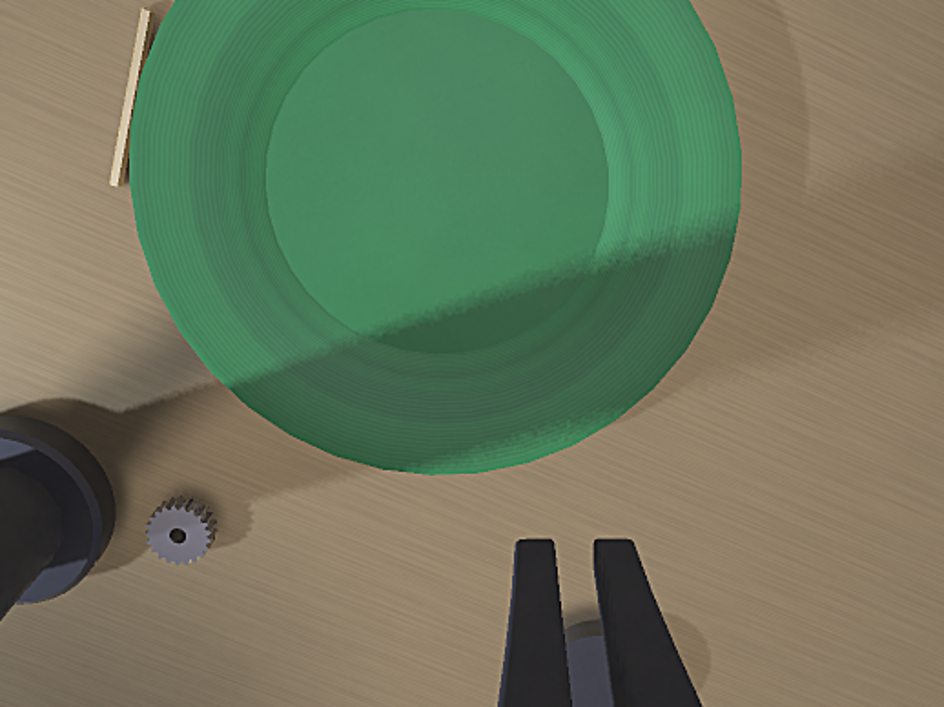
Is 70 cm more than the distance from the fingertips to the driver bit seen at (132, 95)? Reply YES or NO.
YES

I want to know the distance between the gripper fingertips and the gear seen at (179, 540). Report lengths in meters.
Around 0.374 m, I'd say.

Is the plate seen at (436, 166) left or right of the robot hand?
left

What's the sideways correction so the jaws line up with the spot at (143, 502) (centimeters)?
My estimate is 18.3 cm to the left.

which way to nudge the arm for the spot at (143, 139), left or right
Left.

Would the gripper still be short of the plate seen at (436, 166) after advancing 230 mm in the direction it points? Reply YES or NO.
YES

